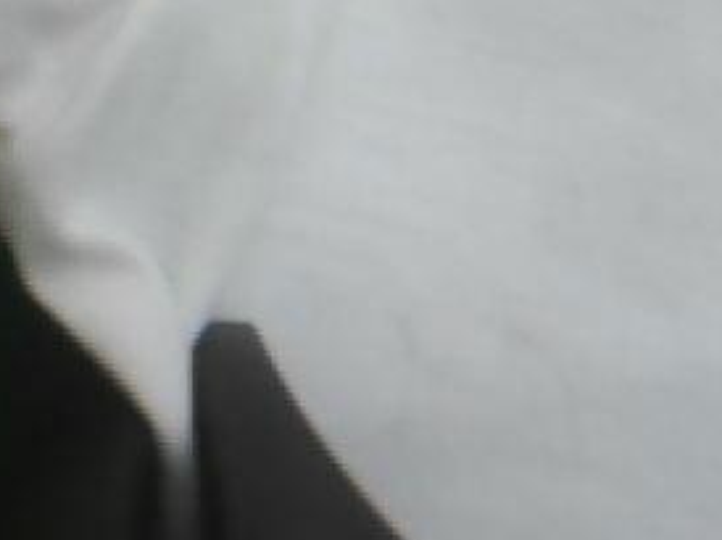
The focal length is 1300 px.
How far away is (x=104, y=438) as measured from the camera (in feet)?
0.31

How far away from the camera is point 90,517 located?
85mm

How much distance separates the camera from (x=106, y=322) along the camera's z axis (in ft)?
0.37

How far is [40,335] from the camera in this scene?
12.3 cm

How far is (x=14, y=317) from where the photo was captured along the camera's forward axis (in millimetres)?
122

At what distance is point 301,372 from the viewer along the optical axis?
0.14 meters

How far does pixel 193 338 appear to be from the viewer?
114 mm
